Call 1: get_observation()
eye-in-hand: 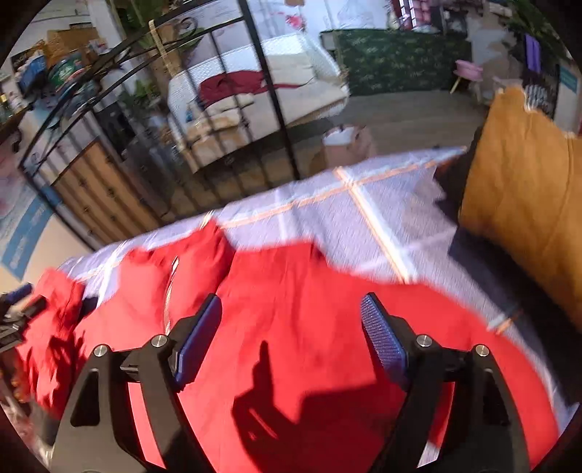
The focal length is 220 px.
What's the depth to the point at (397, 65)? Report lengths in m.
1.580 m
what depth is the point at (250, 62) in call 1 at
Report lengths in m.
1.260 m
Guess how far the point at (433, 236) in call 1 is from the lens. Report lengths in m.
0.283 m
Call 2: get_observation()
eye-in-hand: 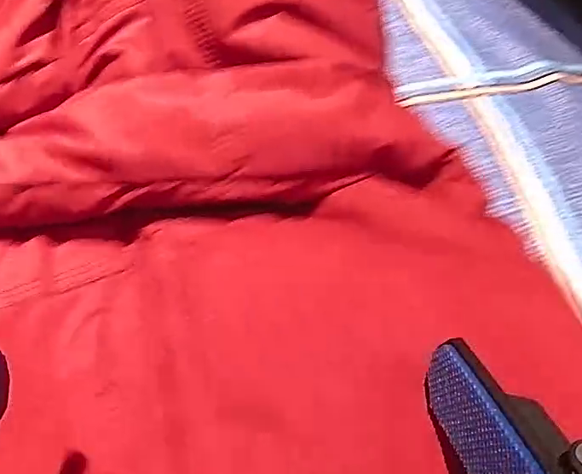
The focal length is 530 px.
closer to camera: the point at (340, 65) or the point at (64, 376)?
The point at (64, 376)
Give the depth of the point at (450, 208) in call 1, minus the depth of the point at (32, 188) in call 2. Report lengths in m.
0.109 m
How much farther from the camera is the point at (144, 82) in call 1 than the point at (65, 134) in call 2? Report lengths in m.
1.226 m
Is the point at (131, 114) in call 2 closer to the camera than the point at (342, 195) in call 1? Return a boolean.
True
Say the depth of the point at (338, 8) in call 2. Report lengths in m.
0.215 m
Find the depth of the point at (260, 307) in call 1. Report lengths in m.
0.219 m
